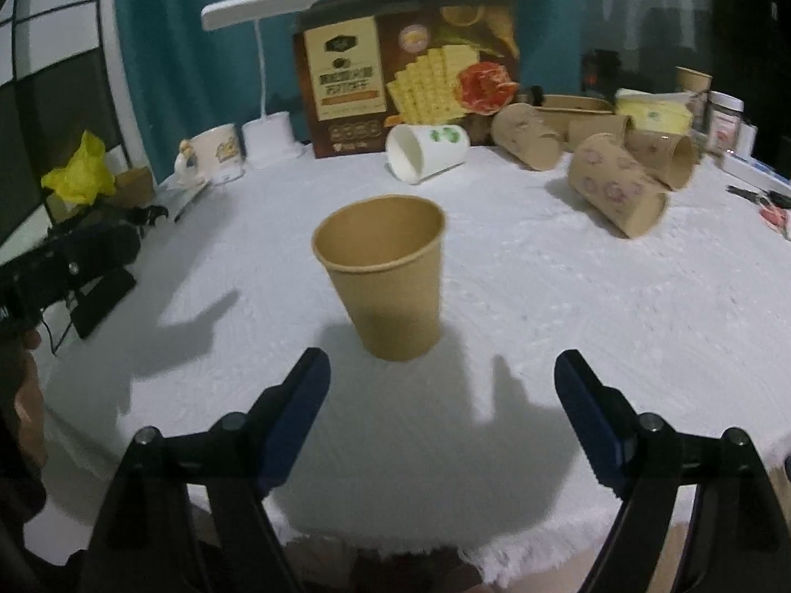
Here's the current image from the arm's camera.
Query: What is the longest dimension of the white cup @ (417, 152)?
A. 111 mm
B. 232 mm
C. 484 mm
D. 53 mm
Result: A.
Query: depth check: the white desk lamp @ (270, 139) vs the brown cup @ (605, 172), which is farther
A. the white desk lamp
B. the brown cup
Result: A.
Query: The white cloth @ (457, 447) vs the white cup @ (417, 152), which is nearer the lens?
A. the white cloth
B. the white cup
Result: A.
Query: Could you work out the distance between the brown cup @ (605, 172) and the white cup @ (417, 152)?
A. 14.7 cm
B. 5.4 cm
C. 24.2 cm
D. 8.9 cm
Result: C.
